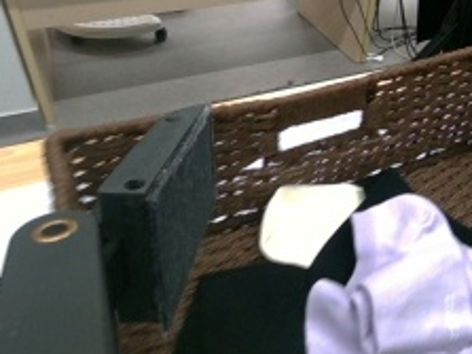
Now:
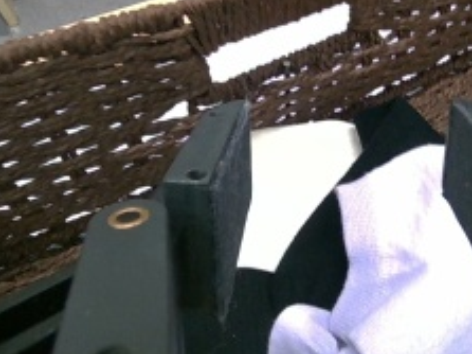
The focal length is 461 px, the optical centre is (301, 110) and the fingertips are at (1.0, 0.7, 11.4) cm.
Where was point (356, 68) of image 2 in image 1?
[363, 152]
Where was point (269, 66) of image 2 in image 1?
[311, 144]
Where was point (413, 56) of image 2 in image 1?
[400, 149]
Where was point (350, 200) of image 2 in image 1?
[359, 222]
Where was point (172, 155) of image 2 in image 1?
[249, 193]
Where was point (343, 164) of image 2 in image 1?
[352, 207]
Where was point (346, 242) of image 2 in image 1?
[355, 246]
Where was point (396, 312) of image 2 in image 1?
[387, 276]
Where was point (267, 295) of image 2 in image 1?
[304, 282]
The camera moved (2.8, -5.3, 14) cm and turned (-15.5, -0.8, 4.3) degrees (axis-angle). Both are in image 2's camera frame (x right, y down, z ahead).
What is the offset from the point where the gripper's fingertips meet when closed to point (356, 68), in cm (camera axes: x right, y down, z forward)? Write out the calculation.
In image 1: (363, 152)
Lens distortion: small
Without the rotation = (363, 152) rotated by (15.5, 0.8, -4.3) degrees = (369, 21)
Disparity in y = 21 - 68 = -47 px
Pixels from centre = 21 - 110 = -89 px
Depth = (focal length · move down - pixels from centre · move ahead) / disparity = (461 · (-5.3) - (-89) · 14) / (-47) = (-2443.3 - (-1246)) / (-47) = -1197.3 / (-47) = 25.5 cm
Right of the camera = (x - centre x) · depth / focal length = (356 - 301) · 25.5 / 461 = 3.0 cm
Down from the camera = (y - centre y) · depth / focal length = (68 - 110) · 25.5 / 461 = -2.3 cm
From the fingertips = (right, down, depth) - fingertips = (3.0, -2.3, 25.5) - (1.0, 0.7, 11.4) = (2.0, -3.0, 14.1) cm
Between the fingers? no
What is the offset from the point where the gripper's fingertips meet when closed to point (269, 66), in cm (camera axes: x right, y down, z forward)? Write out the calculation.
In image 1: (311, 144)
Lens distortion: small
Without the rotation = (311, 144) rotated by (15.5, 0.8, -4.3) degrees = (316, 17)
Disparity in y = 17 - 66 = -49 px
Pixels from centre = 17 - 110 = -93 px
Depth = (focal length · move down - pixels from centre · move ahead) / disparity = (461 · (-5.3) - (-93) · 14) / (-49) = (-2443.3 - (-1302)) / (-49) = -1141.3 / (-49) = 23.3 cm
Right of the camera = (x - centre x) · depth / focal length = (269 - 301) · 23.3 / 461 = -1.6 cm
Down from the camera = (y - centre y) · depth / focal length = (66 - 110) · 23.3 / 461 = -2.2 cm
From the fingertips = (right, down, depth) - fingertips = (-1.6, -2.2, 23.3) - (1.0, 0.7, 11.4) = (-2.6, -2.9, 11.9) cm
Between the fingers? no
